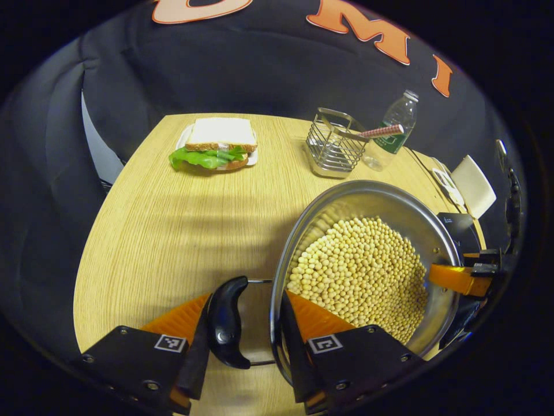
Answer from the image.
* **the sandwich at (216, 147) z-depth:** 25.3 centimetres
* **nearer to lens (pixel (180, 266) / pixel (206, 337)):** Pixel (206, 337)
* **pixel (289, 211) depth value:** 25.7 centimetres
